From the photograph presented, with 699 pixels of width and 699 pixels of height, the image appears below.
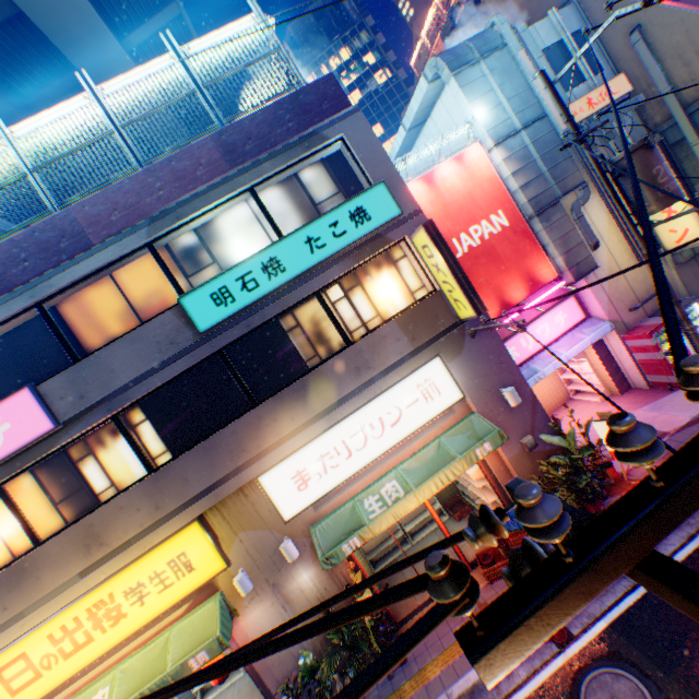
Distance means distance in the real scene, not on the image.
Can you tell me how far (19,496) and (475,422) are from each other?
11.0 meters

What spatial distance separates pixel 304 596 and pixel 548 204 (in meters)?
13.2

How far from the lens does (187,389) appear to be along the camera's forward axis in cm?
873

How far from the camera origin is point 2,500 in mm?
8055

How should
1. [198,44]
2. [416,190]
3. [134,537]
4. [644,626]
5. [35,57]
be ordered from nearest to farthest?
[644,626]
[134,537]
[198,44]
[416,190]
[35,57]

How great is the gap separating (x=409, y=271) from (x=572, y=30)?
10.9 m

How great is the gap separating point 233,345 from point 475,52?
1165 cm

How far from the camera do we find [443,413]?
9500mm

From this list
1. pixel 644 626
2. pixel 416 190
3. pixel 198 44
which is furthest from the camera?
pixel 416 190

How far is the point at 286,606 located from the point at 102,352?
24.4 feet

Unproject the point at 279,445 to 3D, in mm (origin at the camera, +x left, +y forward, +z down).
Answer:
(1682, 8344, 2281)

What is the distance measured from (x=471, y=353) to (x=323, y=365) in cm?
385

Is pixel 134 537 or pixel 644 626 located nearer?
pixel 644 626

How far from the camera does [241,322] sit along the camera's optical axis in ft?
27.3

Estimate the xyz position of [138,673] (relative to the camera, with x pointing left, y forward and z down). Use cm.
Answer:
(457, 755, 700)

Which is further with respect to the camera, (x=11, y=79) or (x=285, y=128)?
(x=11, y=79)

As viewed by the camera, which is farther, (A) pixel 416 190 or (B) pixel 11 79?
(B) pixel 11 79

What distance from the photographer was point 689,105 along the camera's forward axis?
12.2 meters

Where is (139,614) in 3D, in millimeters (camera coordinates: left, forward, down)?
(4763, 7918, 6000)

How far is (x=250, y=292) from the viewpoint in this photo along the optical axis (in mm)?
8305

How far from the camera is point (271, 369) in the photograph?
9.03 metres

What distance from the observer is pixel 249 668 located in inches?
328

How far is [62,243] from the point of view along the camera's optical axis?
25.7 ft
